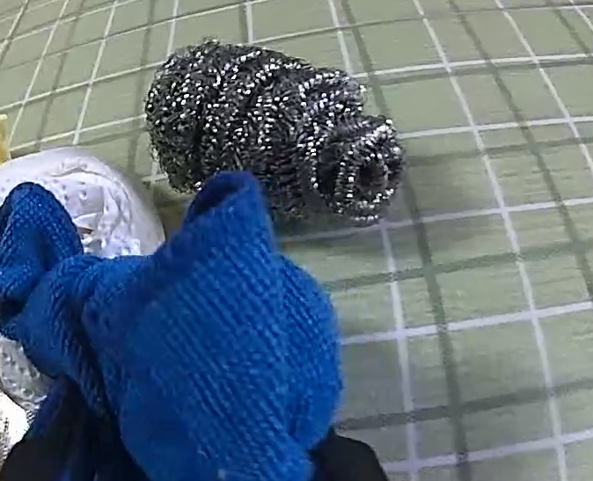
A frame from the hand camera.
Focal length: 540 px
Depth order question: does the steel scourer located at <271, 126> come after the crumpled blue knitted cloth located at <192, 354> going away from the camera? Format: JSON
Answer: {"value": true}
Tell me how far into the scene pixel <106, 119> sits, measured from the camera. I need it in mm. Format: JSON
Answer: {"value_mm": 203}
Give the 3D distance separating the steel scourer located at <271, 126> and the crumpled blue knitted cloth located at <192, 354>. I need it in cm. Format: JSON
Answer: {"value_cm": 6.9}
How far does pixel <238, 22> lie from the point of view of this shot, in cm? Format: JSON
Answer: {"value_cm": 22.6}
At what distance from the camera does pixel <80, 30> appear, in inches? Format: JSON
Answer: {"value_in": 9.9}
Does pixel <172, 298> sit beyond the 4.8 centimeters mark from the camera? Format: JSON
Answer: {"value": true}
